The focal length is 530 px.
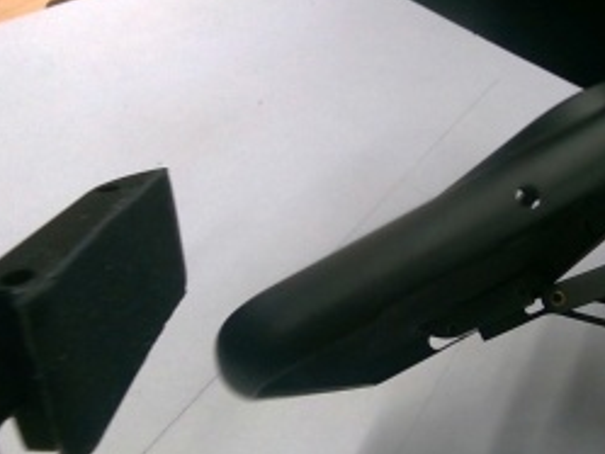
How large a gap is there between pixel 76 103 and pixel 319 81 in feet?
0.57

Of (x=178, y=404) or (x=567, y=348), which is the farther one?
(x=567, y=348)

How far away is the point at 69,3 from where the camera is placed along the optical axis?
0.45 metres

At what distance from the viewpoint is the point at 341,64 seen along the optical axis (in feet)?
1.47

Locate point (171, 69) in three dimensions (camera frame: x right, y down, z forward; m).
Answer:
(-0.095, -0.116, 0.411)

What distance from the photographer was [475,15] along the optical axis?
61.3cm

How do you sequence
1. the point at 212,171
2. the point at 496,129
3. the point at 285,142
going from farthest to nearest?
1. the point at 496,129
2. the point at 285,142
3. the point at 212,171

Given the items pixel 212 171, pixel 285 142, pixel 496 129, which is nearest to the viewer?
pixel 212 171

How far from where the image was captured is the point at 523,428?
260mm

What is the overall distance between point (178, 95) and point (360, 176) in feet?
0.46

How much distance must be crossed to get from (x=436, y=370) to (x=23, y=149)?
273mm

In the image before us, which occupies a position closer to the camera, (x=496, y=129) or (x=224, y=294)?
(x=224, y=294)

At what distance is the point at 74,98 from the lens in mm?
376

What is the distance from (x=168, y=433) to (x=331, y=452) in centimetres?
7.3

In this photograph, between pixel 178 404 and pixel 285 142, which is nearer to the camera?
pixel 178 404

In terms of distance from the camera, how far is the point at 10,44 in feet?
1.32

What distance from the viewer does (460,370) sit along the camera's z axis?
0.28 meters

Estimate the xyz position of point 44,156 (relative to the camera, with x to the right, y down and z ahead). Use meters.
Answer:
(-0.150, -0.041, 0.339)

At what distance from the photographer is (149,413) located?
0.25 m

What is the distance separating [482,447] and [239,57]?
1.101 feet

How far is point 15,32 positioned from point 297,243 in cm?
26.4

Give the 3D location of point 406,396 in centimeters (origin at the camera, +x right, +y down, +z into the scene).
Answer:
(5.4, 8.8, 26.5)

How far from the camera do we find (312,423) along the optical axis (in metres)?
0.25
